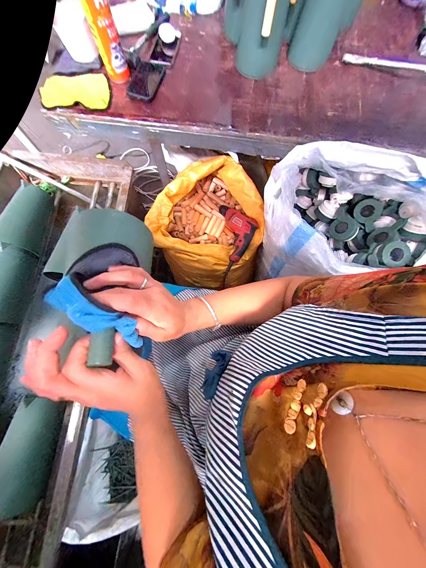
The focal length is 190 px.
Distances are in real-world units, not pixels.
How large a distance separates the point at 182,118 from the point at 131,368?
69.5cm

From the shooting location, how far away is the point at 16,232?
622 millimetres

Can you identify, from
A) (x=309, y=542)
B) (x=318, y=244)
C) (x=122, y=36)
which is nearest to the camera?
(x=309, y=542)

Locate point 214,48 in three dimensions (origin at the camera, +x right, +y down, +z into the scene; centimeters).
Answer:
(0.4, -80.9, 66.4)

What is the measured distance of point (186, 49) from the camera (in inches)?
25.95

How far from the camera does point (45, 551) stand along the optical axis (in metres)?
0.446

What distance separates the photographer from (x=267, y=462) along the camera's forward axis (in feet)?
0.601

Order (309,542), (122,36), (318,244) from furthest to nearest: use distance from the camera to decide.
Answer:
(122,36) → (318,244) → (309,542)

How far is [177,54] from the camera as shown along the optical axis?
2.177 feet

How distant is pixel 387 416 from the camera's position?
150mm

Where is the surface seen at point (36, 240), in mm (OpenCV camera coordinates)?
(-619, -152, 680)

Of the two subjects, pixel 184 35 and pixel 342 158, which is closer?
pixel 342 158

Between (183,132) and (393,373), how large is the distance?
722mm

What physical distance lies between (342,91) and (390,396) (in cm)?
90.0

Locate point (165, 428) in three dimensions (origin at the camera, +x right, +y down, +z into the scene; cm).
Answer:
(-6.0, 18.1, 24.4)

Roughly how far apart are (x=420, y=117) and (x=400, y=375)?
0.914m

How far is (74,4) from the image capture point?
21.26 inches

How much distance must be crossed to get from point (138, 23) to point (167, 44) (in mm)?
157

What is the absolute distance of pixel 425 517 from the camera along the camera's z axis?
0.369 feet

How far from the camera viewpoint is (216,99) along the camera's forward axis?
601 millimetres

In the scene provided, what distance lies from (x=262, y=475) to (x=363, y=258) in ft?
1.971

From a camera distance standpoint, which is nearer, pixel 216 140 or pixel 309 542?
pixel 309 542

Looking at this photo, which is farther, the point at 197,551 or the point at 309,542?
the point at 197,551
